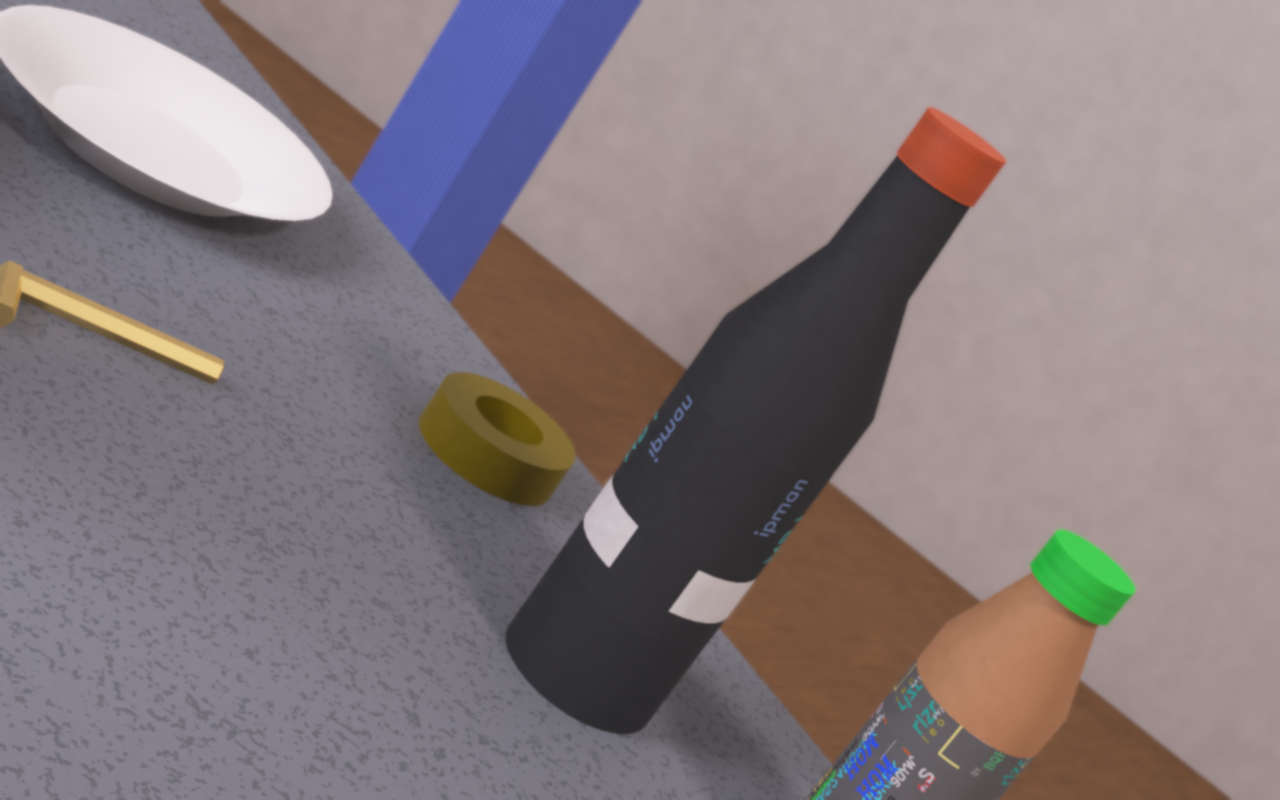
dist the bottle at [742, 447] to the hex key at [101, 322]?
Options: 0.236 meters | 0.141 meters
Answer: 0.236 meters
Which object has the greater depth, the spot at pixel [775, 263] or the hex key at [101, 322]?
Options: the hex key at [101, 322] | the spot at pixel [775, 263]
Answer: the spot at pixel [775, 263]
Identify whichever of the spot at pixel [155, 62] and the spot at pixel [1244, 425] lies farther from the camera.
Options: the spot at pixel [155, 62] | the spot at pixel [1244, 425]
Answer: the spot at pixel [1244, 425]
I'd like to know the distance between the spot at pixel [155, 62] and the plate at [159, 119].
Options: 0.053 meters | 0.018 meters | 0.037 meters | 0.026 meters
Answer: 0.037 meters
